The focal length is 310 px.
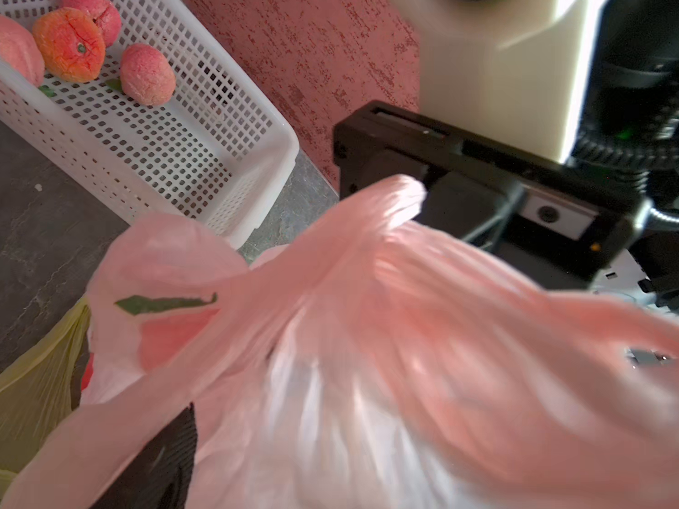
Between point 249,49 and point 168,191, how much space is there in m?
0.45

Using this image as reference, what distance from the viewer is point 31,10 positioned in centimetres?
29.0

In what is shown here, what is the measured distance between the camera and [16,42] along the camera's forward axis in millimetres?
227

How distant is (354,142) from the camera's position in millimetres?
126

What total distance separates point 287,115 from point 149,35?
356 mm

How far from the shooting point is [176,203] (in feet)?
1.18

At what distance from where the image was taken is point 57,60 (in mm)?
277

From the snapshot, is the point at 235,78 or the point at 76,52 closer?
the point at 76,52

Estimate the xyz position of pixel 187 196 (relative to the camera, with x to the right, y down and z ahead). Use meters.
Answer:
(-0.198, -0.071, 0.376)

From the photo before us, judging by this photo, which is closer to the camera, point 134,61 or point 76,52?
point 76,52

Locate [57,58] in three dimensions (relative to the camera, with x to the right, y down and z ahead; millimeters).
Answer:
(-291, -190, 276)

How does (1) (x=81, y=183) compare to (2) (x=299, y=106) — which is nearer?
(1) (x=81, y=183)

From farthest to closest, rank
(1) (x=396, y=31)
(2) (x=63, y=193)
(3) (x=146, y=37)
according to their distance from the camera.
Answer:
(1) (x=396, y=31) > (3) (x=146, y=37) > (2) (x=63, y=193)

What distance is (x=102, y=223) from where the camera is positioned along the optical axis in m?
0.29

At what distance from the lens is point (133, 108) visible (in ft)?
1.19

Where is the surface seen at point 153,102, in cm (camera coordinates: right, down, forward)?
(-24.2, -18.5, 36.5)

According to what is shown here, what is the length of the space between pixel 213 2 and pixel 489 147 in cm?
75.7

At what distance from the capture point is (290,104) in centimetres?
68.8

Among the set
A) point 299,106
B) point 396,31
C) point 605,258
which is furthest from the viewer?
point 299,106

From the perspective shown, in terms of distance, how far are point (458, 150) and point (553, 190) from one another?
0.101ft

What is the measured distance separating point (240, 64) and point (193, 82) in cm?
32.0

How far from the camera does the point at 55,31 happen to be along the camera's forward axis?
0.27m

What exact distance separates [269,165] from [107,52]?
256mm
